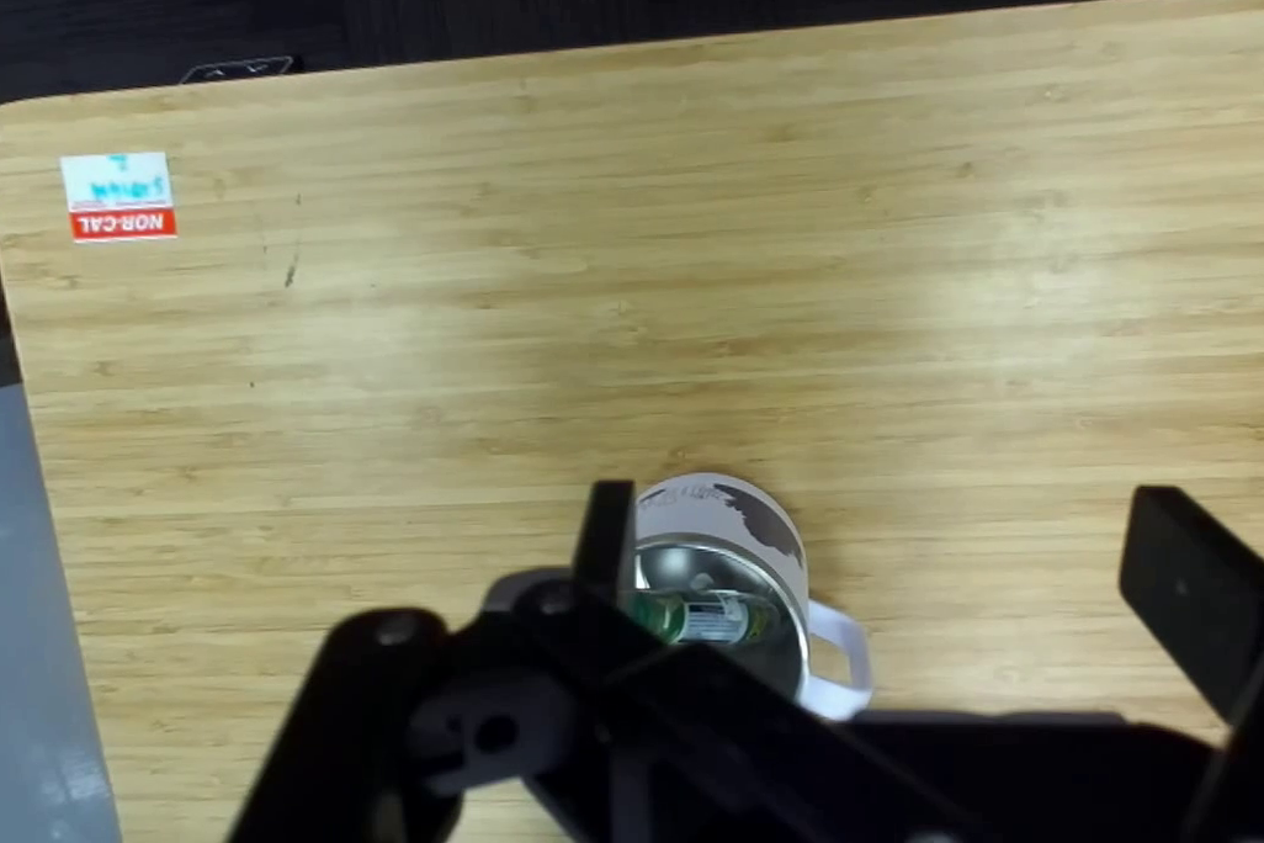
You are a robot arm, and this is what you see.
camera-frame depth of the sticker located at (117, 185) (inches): 16
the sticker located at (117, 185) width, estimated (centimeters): 5
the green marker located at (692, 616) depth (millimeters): 322
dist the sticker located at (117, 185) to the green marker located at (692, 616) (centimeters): 32
